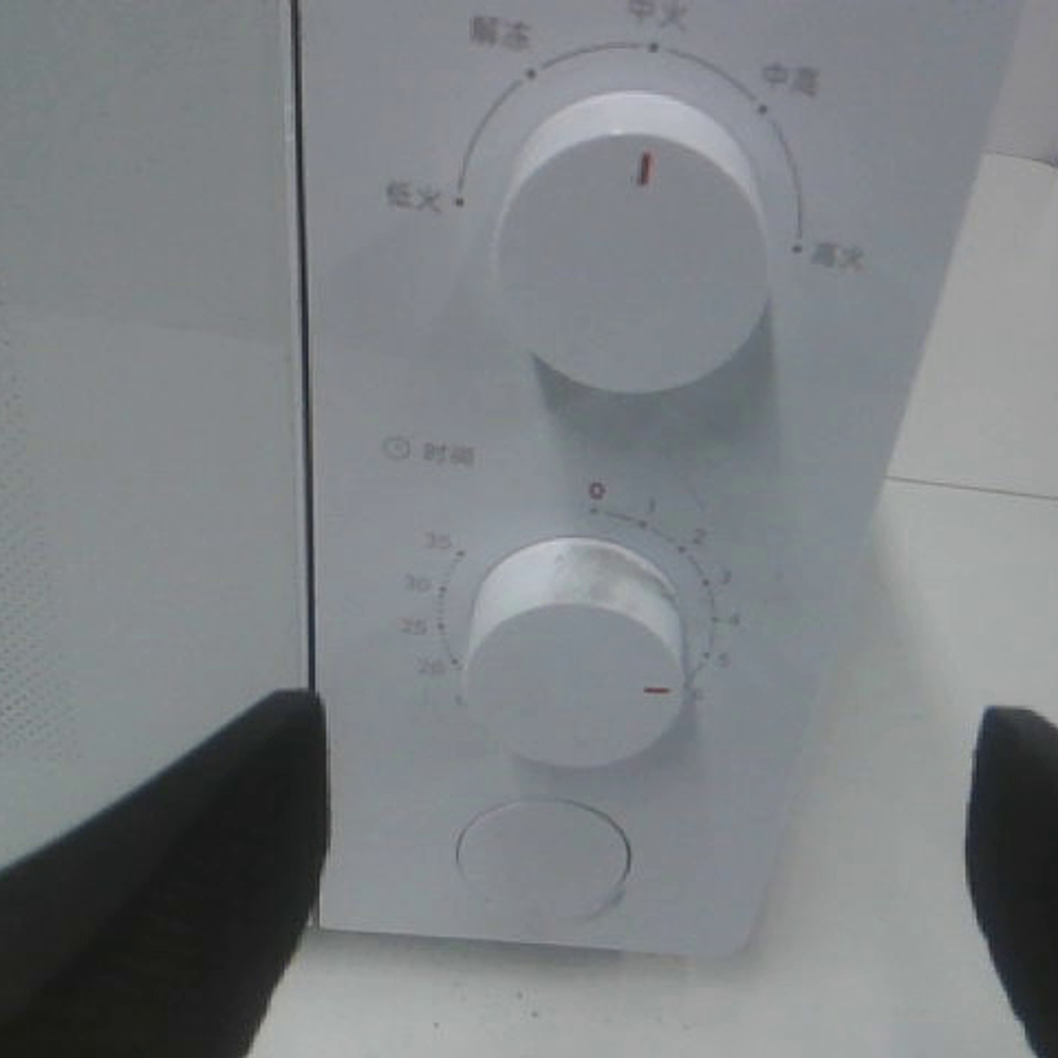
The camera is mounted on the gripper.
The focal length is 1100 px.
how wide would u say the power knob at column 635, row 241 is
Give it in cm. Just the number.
3.5

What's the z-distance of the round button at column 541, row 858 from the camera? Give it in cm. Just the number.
22.0

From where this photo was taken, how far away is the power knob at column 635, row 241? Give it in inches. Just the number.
5.6

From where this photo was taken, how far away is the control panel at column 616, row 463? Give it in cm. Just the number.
17.5

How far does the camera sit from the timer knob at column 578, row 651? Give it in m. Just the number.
0.174

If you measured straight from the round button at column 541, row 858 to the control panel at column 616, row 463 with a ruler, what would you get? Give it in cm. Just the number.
9.2

